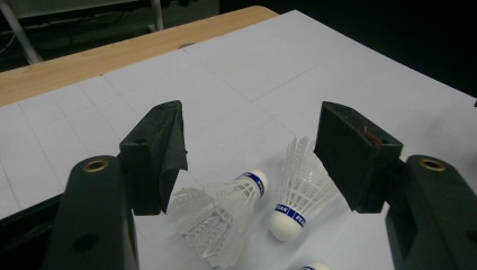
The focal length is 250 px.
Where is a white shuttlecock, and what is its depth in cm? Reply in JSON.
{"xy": [311, 189], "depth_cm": 18.9}
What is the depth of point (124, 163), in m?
0.075
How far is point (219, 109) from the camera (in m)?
0.289
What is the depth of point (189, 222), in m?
0.198
